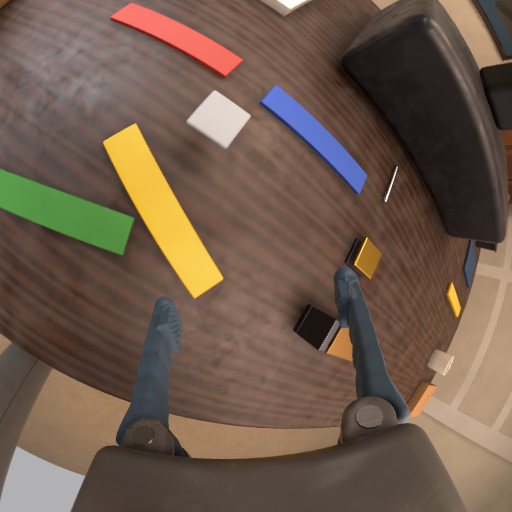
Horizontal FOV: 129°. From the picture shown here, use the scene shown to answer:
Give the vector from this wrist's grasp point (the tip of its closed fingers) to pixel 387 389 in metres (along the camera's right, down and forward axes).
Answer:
(0.048, 0.013, -0.111)

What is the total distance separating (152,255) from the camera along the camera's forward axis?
24.7 centimetres

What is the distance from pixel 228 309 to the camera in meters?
0.296

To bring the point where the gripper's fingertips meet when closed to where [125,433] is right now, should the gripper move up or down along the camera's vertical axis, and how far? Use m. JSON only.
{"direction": "down", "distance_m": 0.030}

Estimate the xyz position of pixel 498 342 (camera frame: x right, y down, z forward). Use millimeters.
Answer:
(2511, 896, 1248)

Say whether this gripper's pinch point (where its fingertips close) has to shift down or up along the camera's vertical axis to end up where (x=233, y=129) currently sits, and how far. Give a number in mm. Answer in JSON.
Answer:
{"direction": "up", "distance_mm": 161}

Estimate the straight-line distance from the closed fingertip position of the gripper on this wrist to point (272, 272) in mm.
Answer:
143

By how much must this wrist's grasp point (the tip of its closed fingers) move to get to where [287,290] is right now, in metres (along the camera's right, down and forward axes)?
(0.047, 0.016, 0.156)

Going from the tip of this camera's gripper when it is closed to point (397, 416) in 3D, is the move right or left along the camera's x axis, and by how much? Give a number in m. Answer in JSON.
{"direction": "right", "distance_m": 0.048}

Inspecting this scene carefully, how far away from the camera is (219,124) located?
7.70 inches

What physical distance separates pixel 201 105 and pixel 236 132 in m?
0.046

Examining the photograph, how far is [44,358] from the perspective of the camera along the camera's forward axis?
195 millimetres

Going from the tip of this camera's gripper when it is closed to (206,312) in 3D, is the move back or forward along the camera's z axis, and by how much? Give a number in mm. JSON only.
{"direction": "forward", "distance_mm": 111}

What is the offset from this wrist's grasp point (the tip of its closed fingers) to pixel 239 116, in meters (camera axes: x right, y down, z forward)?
(-0.016, -0.177, 0.028)

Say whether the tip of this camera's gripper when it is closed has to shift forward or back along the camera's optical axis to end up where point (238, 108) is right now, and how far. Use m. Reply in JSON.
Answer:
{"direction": "forward", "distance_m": 0.026}

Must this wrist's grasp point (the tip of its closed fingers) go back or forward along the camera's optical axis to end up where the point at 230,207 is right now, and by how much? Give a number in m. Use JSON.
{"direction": "forward", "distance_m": 0.103}

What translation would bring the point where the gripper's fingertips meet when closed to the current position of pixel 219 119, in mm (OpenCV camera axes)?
(-35, -170, 21)

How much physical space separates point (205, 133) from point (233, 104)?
0.150 feet

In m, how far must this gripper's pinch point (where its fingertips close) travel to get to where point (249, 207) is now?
0.149

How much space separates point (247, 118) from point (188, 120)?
2.41 inches
